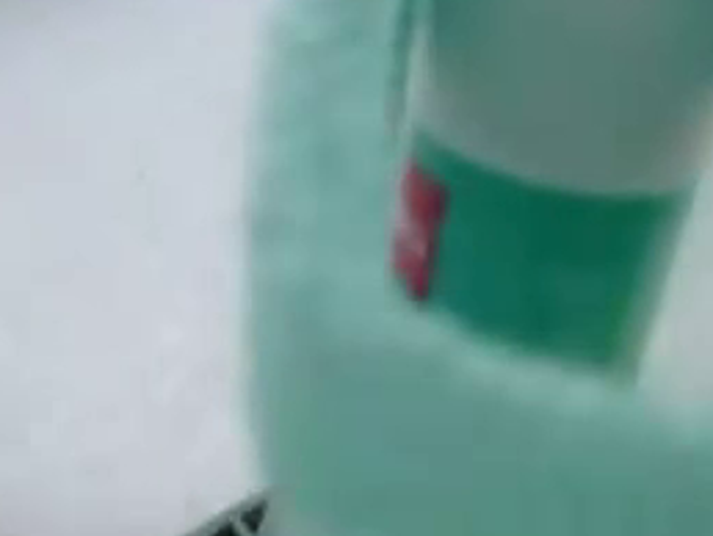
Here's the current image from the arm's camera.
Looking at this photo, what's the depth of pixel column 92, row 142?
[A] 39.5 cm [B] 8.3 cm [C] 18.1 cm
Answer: [A] 39.5 cm
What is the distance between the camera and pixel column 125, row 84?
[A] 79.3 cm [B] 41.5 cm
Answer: [B] 41.5 cm
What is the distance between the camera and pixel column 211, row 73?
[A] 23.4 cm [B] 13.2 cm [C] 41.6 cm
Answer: [C] 41.6 cm
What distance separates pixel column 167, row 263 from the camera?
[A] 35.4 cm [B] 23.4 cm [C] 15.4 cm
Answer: [A] 35.4 cm
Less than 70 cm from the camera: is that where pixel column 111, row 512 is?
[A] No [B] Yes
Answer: [B] Yes
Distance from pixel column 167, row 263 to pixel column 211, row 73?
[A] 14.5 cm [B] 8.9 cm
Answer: [B] 8.9 cm
